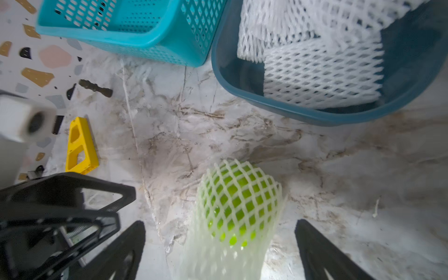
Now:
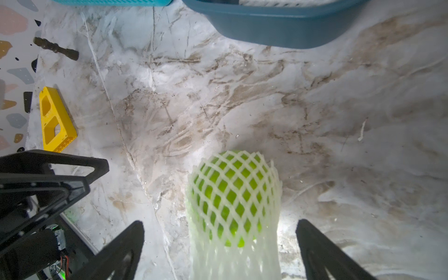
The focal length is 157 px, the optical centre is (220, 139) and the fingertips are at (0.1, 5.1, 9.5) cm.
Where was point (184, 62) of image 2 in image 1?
[209, 116]
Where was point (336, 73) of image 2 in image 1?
[349, 149]
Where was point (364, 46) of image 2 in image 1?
[375, 130]
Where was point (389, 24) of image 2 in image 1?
[397, 116]
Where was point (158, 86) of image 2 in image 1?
[182, 133]
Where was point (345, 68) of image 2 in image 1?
[358, 147]
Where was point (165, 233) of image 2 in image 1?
[174, 279]
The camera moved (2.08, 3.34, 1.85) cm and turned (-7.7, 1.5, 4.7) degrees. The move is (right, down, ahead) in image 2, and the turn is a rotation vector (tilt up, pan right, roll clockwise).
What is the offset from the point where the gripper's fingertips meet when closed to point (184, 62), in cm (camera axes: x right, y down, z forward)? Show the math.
Same point in image 1: (209, 116)
Lens distortion: small, but non-square pixels can throw off triangulation
Depth by eye ≈ 20.4 cm
Right of the camera ≈ -4.7 cm
Down from the camera ≈ -9.3 cm
From the fingertips = (right, down, depth) − fingertips = (-4.7, -9.3, 20.4) − (0.1, 5.1, 9.5) = (-4.8, -14.4, 10.9) cm
If I closed now, would that point be between the fingertips? no
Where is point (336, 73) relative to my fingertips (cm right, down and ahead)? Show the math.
Same point in image 1: (349, 149)
Lens distortion: small, but non-square pixels can throw off triangulation
Depth by eye ≈ 14.0 cm
Right of the camera ≈ 10.3 cm
Down from the camera ≈ -5.5 cm
From the fingertips = (right, down, depth) − fingertips = (10.3, -5.5, 14.0) − (0.1, 5.1, 9.5) = (10.2, -10.6, 4.5) cm
If I closed now, would that point be between the fingertips? no
